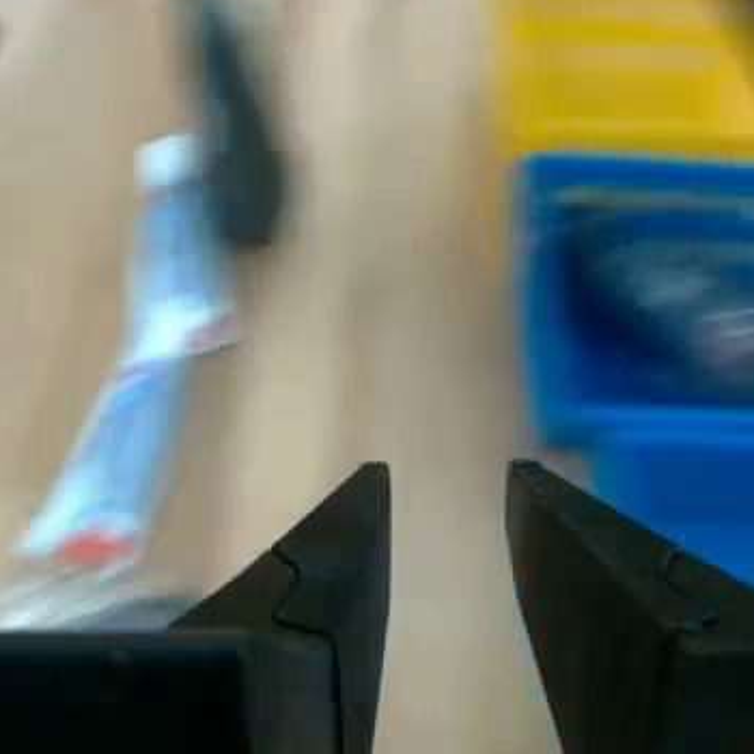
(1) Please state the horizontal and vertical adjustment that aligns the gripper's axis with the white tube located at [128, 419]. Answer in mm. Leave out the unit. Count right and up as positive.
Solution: [-102, -50]
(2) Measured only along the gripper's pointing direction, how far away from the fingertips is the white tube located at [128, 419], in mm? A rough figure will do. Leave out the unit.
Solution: 136
